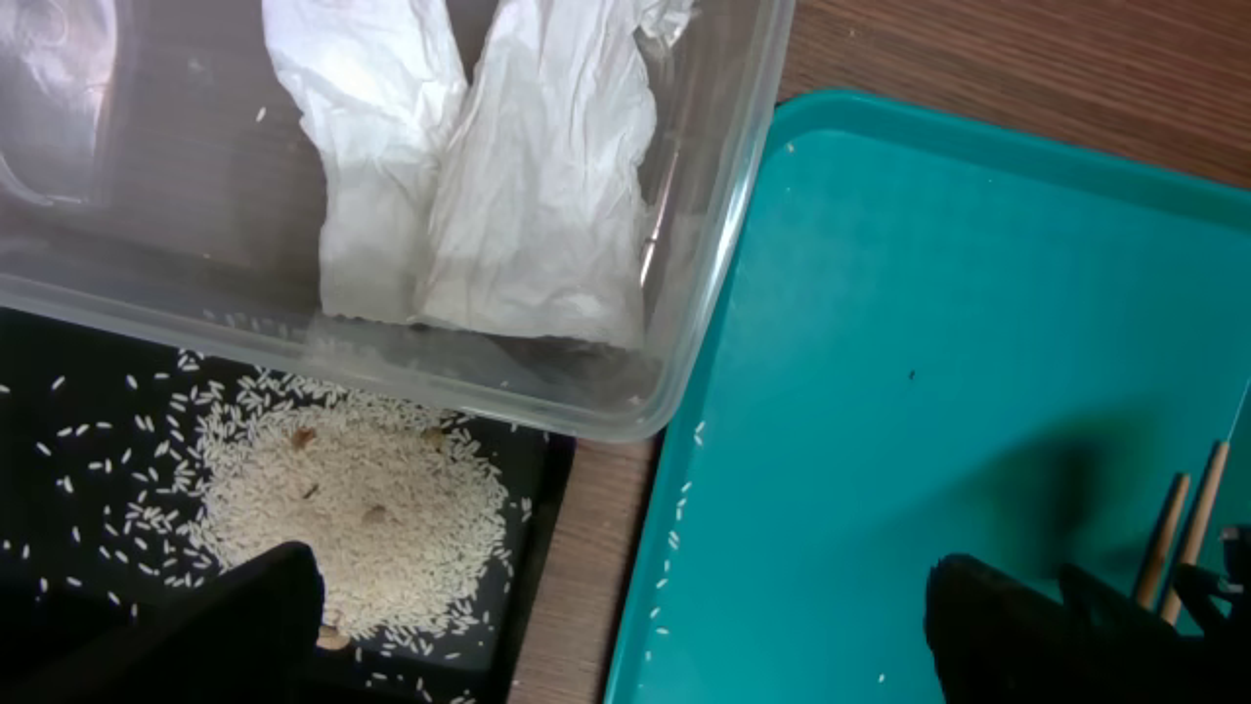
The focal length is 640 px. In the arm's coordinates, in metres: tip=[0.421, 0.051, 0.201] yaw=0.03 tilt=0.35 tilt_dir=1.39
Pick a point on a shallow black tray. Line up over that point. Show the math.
Shallow black tray: at (49, 351)
Spot straight below the gripper: (598, 425)
Gap right in the picture ≈ -0.239 m
Gap up in the picture ≈ 0.012 m
Picture right, in the arm's axes = (cos(yaw), sin(yaw)) = (cos(0.03), sin(0.03)) = (1.000, 0.030)
Picture up, in the arm's axes = (-sin(yaw), cos(yaw)) = (-0.030, 1.000)
Move = gap right × picture right + gap up × picture up = -0.239 × (1.000, 0.030) + 0.012 × (-0.030, 1.000) = (-0.239, 0.005) m
New position = tip + move = (0.421, 0.051) + (-0.239, 0.005) = (0.182, 0.056) m
Length of the move = √((-0.239)² + 0.005²) = 0.239 m
Lined up to begin with (within 0.02 m)? 0.239 ≥ 0.02, so no
